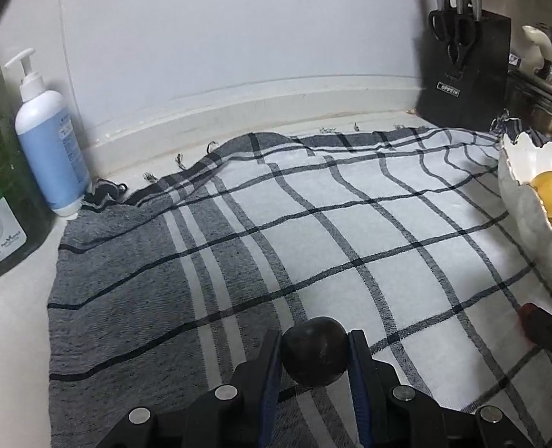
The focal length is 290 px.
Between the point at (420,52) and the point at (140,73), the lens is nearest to the point at (140,73).
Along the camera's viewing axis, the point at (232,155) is 12 inches out.
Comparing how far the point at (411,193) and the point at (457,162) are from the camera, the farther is the point at (457,162).
